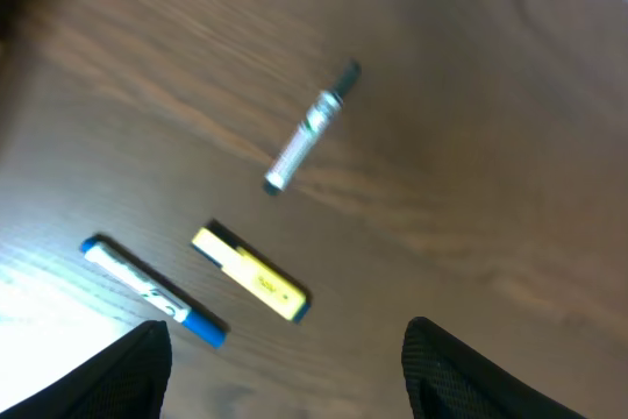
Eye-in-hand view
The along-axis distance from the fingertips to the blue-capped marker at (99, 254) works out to 7 in.
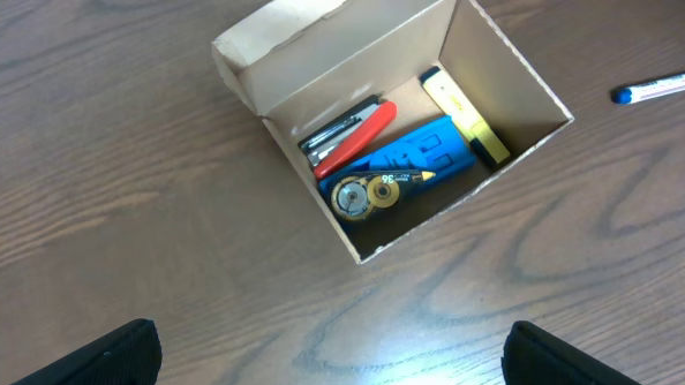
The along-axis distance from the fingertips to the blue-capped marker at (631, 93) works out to 12 in.
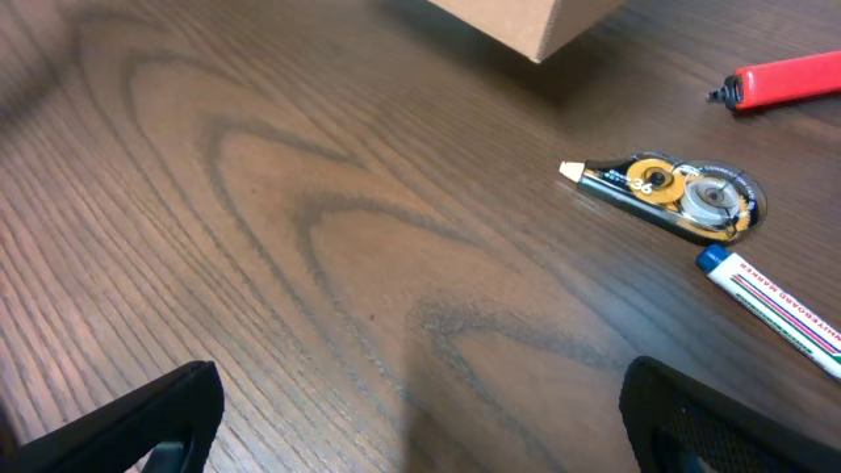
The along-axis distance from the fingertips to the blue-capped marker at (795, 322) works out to 3 in.
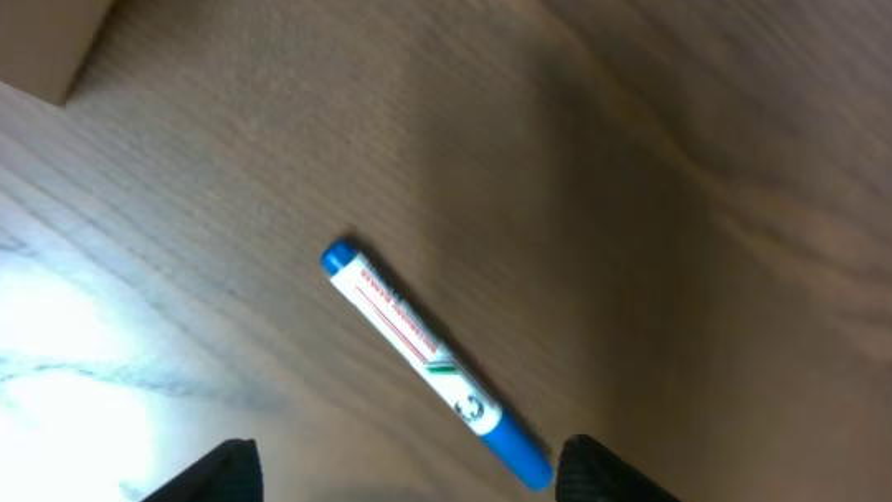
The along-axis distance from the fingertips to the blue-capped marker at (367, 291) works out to 5 in.
